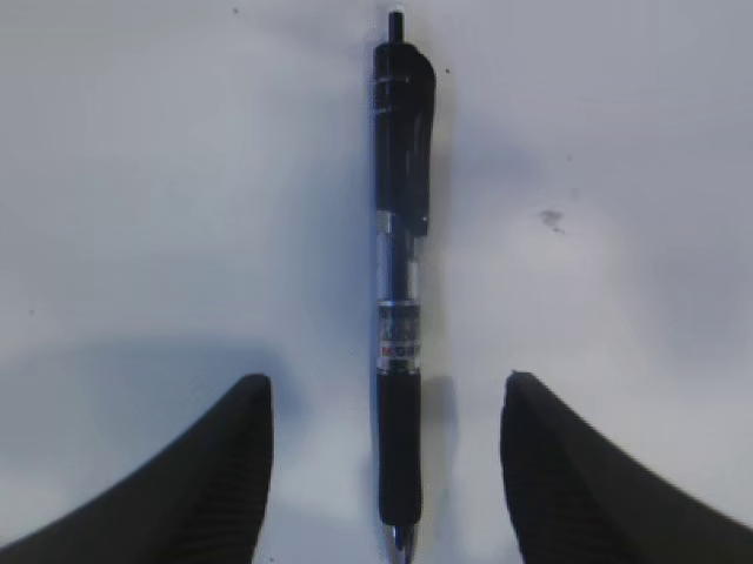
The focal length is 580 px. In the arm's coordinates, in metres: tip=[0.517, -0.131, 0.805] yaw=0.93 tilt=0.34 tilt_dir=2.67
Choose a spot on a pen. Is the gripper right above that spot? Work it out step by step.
Pen: at (400, 319)
Going straight down, the gripper lands at: (391, 389)
Error right in the image ≈ 0.002 m
Error up in the image ≈ 0.018 m
Image right, in the arm's axes = (cos(yaw), sin(yaw)) = (cos(0.93), sin(0.93)) = (0.598, 0.802)
Image up, in the arm's axes = (-sin(yaw), cos(yaw)) = (-0.802, 0.598)
Move = error right × image right + error up × image up = 0.002 × (0.598, 0.802) + 0.018 × (-0.802, 0.598) = (-0.013, 0.012) m
Target = tip + move = (0.517, -0.131) + (-0.013, 0.012) = (0.504, -0.119) m
Length of the move = √((-0.013)² + 0.012²) = 0.018 m
Lined up (within 0.02 m)? 0.018 < 0.02, so yes
